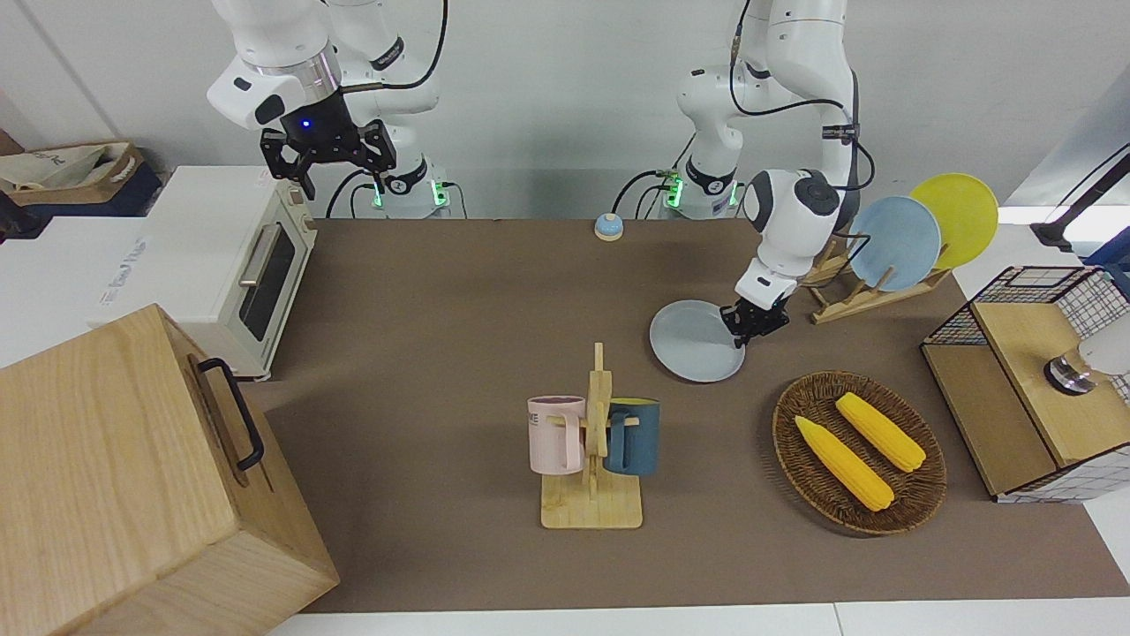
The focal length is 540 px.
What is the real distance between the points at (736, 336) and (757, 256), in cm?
19.8
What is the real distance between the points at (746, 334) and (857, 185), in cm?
31.3
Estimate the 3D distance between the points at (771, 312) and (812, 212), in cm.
20.9
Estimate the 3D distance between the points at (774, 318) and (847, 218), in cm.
21.2
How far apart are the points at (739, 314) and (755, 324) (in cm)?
5.1
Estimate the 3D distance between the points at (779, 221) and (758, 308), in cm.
17.2
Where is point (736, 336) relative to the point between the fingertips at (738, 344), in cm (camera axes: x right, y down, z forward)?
-1.1, -1.6, -2.5
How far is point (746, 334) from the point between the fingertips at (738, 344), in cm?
4.8
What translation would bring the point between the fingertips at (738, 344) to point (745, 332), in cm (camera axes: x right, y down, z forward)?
-0.2, -2.5, -4.6
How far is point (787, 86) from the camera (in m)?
0.862
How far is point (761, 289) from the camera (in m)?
0.863
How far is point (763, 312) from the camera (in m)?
0.934
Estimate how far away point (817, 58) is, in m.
0.802
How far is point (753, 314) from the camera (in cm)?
96.9
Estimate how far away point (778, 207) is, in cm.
83.1
